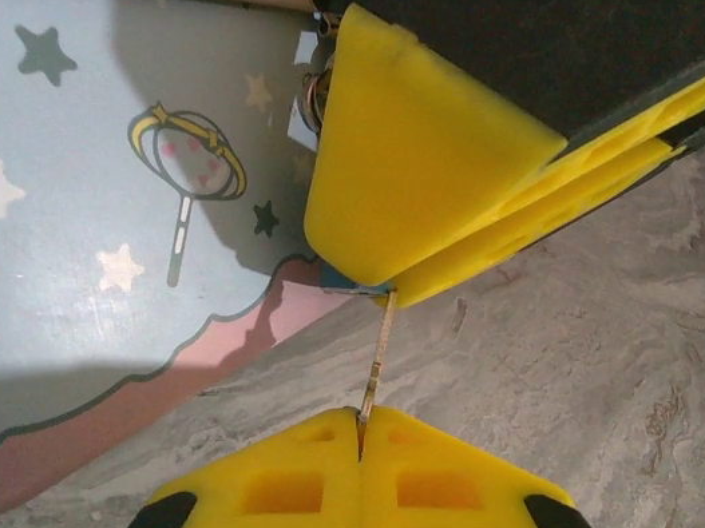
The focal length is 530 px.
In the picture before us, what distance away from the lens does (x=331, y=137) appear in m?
0.075

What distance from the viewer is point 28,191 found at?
56 mm

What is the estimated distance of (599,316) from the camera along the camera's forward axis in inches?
12.43

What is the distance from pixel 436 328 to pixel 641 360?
0.140m

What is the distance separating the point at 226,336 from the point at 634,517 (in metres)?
0.230

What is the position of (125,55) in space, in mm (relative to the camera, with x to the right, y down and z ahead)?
(-28, -25, 62)

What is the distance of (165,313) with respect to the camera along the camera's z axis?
7.4 centimetres

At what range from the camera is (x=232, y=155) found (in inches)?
3.11

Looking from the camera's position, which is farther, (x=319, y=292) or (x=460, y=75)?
(x=319, y=292)

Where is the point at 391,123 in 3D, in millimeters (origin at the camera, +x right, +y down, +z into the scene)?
(5, -19, 70)

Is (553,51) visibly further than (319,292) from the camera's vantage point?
No

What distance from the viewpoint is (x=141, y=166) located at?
6.7 centimetres

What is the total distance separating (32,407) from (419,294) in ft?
0.213

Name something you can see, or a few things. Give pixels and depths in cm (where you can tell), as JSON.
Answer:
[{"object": "key", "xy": [379, 350]}, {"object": "padlock", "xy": [348, 281], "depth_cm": 8.9}]

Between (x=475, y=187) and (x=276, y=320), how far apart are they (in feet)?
0.144

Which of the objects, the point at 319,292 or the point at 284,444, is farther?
the point at 319,292

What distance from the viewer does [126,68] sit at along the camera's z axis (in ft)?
0.206

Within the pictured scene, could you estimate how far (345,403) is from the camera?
0.210 metres
